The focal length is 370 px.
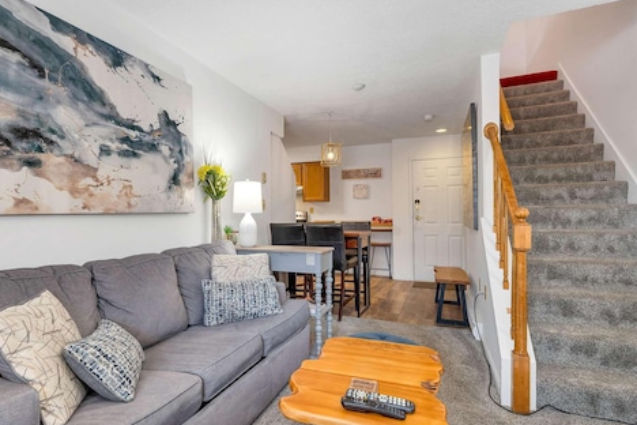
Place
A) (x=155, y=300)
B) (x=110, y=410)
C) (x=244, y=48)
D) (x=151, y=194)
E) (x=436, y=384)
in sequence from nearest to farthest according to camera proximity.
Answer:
1. (x=110, y=410)
2. (x=436, y=384)
3. (x=155, y=300)
4. (x=151, y=194)
5. (x=244, y=48)

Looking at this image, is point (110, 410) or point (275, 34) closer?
point (110, 410)

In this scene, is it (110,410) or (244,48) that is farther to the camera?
(244,48)

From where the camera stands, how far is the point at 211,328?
7.02 feet

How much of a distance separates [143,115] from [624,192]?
12.5 ft

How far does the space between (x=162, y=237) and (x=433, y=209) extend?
492 centimetres

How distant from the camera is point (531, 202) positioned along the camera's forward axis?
3597 millimetres

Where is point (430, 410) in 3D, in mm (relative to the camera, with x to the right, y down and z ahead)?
(375, 680, 1349)

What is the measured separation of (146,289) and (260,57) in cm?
208

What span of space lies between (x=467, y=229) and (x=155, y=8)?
4.15 meters

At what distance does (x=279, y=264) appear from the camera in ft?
9.89

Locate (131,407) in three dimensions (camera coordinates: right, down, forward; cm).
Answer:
(-65, 67, 122)

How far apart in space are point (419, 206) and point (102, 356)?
5.87 meters

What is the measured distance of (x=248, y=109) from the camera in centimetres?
390

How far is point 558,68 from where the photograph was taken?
4.89 m

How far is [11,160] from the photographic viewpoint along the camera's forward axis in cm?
155

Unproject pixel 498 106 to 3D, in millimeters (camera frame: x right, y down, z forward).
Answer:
(1441, -862, 3266)

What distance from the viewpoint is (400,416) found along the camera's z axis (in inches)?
50.0

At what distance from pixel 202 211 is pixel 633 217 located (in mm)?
3414

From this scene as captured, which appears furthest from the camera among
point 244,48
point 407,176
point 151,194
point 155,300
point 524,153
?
point 407,176

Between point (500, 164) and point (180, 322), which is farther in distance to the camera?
point (500, 164)

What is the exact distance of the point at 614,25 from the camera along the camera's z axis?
347 cm

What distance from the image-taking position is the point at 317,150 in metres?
7.20
